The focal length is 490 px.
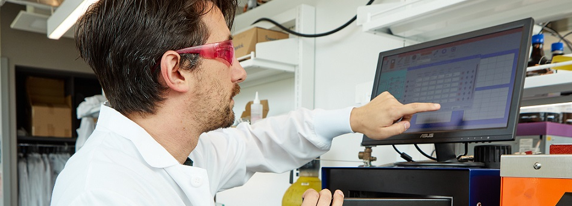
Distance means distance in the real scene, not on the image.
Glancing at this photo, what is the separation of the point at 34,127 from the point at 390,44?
4071mm

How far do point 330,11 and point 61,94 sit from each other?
401cm

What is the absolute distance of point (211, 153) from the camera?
4.14ft

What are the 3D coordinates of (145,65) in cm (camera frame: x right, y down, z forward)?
(-28, -7, 98)

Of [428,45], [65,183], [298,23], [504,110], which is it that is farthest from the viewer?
[298,23]

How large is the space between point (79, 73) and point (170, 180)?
439 centimetres

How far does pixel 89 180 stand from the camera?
776 millimetres

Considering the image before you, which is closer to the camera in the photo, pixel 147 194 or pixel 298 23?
pixel 147 194

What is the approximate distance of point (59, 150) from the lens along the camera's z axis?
17.0 ft

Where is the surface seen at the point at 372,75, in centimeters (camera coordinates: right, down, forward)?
(33, -11, 187)

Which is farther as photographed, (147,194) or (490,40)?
(490,40)

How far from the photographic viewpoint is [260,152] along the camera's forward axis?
53.8 inches

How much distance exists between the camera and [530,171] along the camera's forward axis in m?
0.75

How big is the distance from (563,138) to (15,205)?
4.45m

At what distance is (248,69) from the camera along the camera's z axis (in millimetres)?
2240

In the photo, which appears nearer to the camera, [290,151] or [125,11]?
[125,11]

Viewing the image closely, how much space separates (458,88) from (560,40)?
4.18ft

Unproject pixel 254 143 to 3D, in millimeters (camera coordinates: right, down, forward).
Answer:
(-90, 114, 1376)

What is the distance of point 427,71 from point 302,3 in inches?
47.0

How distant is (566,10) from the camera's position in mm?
1269

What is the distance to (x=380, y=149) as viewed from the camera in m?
1.80

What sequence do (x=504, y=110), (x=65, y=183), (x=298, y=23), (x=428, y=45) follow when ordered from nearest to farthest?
(x=65, y=183)
(x=504, y=110)
(x=428, y=45)
(x=298, y=23)

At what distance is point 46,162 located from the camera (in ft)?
15.9
